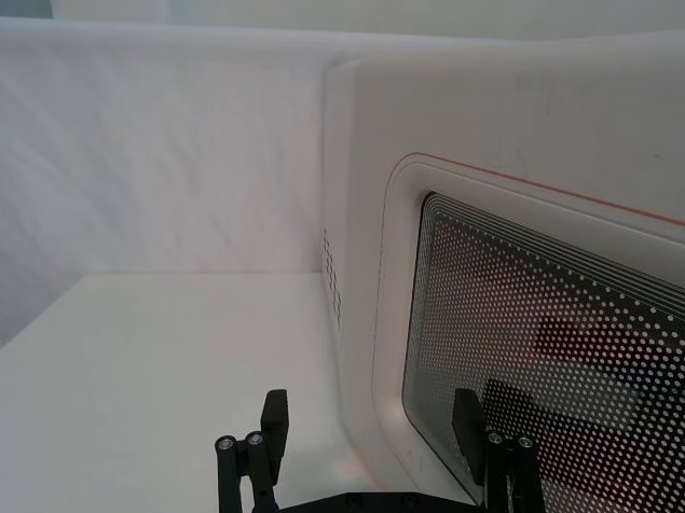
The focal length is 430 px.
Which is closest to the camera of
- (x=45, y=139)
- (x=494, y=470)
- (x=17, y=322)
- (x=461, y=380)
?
(x=494, y=470)

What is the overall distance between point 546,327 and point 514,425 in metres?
0.051

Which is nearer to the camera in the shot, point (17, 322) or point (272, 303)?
point (272, 303)

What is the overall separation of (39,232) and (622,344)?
60.5 centimetres

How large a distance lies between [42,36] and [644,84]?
0.543 metres

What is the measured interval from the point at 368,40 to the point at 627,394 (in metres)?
0.458

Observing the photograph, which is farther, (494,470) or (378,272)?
(378,272)

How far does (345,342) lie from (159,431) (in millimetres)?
164

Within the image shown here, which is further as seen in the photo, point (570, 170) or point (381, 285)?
point (381, 285)

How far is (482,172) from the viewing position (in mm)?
151

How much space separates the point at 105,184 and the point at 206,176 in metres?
0.119

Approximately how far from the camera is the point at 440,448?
0.209 metres

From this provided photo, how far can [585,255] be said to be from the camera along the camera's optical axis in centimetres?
12.8

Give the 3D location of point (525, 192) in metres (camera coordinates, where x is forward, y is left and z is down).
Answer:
(0.135, -0.058, -0.020)

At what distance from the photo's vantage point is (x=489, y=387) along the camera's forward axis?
0.177 meters

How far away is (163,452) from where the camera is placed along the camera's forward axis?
11.92 inches

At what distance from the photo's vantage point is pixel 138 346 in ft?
1.348

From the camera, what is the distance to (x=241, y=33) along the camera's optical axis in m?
0.459

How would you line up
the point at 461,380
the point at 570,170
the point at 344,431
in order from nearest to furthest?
1. the point at 570,170
2. the point at 461,380
3. the point at 344,431

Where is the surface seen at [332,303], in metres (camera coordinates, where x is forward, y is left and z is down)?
(0.411, 0.009, 0.045)

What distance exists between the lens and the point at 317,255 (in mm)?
576

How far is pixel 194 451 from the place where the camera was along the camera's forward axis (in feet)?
1.001

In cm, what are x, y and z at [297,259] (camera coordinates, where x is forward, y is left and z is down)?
(57.4, 6.0, 0.4)
